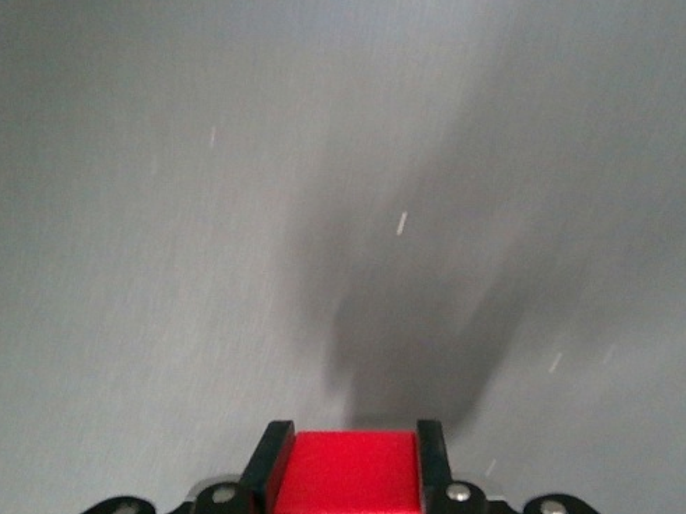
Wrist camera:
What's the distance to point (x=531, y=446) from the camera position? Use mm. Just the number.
175
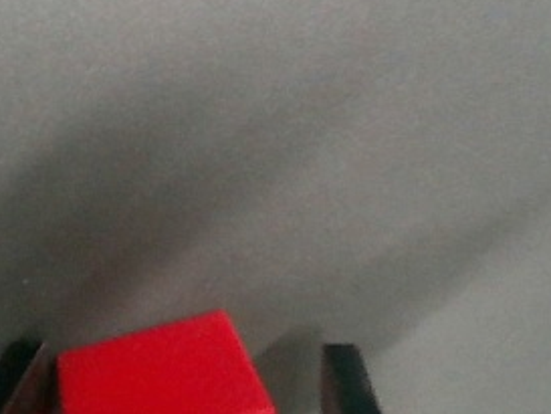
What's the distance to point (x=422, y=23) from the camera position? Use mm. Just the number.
152
